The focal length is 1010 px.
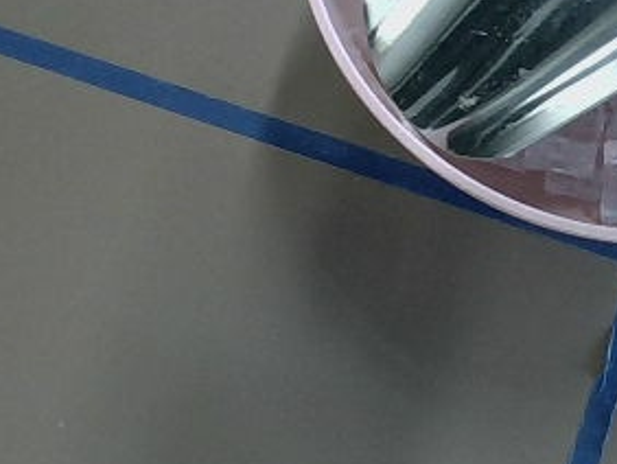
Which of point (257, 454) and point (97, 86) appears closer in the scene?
point (257, 454)

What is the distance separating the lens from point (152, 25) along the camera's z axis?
1.268ft

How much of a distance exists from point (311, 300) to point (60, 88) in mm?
123

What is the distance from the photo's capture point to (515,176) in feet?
1.016

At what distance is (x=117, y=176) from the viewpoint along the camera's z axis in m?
0.379

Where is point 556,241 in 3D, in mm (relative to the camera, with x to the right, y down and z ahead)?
(89, 4, 358)

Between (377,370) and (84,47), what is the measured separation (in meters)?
0.163

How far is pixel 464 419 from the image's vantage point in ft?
1.155

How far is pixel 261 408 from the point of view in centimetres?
36.1

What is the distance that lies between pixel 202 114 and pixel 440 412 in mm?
139

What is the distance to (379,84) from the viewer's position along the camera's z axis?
308 mm

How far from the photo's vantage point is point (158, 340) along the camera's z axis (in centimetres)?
36.9

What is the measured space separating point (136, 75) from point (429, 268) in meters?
0.130

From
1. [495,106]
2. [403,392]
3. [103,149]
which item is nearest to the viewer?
[495,106]

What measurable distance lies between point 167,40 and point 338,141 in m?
0.075

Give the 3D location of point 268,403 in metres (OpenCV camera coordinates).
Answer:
(-0.014, 0.061, 0.361)

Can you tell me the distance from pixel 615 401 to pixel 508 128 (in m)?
0.113

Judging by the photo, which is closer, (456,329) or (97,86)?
(456,329)

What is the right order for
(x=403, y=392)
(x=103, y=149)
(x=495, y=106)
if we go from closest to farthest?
1. (x=495, y=106)
2. (x=403, y=392)
3. (x=103, y=149)

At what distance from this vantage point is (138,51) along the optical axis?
0.386m

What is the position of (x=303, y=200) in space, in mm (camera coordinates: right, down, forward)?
(-2, -12, 370)

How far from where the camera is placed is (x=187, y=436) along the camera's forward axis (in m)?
0.363

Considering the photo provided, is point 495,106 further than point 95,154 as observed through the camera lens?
No
